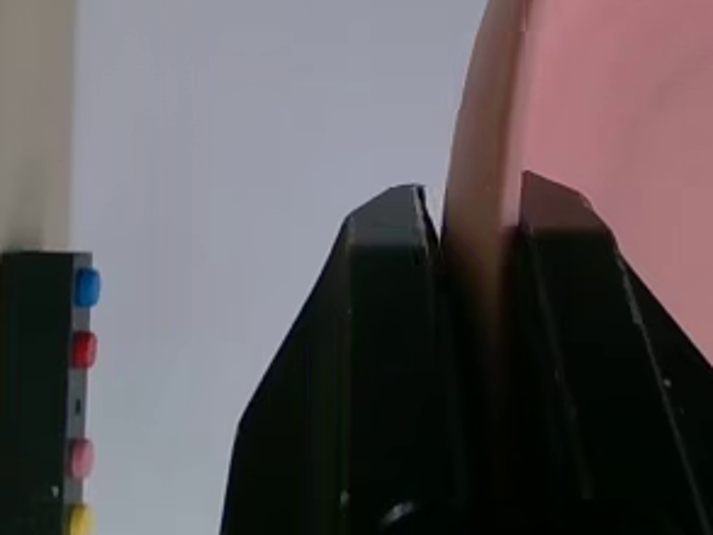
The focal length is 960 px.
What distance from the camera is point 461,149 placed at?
0.283 feet

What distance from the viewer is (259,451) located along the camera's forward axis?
0.067 metres

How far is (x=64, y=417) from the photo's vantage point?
53.4 centimetres

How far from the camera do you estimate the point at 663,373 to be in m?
0.069

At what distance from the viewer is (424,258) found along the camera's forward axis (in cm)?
7.5

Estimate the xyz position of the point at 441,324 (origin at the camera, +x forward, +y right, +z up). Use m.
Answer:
(0.072, 0.006, -0.004)

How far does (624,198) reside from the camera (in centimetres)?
12.7

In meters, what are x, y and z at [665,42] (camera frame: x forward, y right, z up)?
(0.137, 0.045, 0.033)

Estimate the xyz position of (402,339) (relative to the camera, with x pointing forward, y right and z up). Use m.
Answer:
(0.070, 0.003, -0.005)

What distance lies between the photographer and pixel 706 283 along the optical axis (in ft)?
0.446

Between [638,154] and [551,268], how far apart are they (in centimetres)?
6.3

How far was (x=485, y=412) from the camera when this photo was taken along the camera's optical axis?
2.92 inches

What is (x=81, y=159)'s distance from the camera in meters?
0.660

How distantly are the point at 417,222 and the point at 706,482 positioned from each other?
0.029 metres
